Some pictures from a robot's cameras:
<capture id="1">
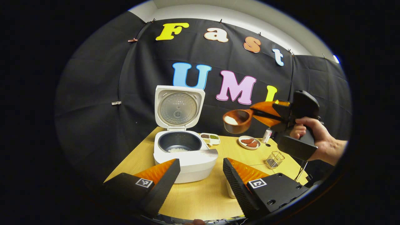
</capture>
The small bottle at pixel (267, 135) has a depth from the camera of 0.75 m.
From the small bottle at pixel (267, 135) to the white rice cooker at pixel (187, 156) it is 0.79 m.
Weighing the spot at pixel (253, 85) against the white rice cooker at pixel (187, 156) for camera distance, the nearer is the white rice cooker at pixel (187, 156).
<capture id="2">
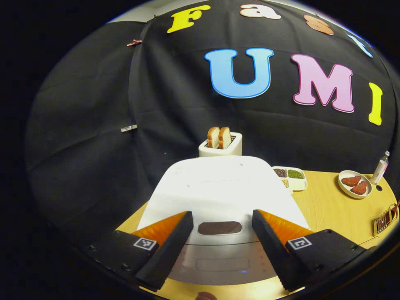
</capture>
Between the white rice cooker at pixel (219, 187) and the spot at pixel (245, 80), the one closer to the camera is the white rice cooker at pixel (219, 187).
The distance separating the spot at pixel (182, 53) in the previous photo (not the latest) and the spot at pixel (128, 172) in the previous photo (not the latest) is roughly 0.99 m.
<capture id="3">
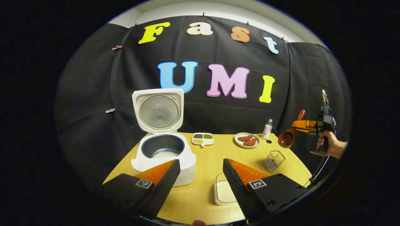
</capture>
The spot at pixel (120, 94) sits 0.70 m from the camera.
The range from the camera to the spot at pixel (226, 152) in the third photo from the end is 0.62 m.
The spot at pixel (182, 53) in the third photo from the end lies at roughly 0.69 m from the camera.
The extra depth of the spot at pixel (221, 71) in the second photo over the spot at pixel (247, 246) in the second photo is 0.40 m.
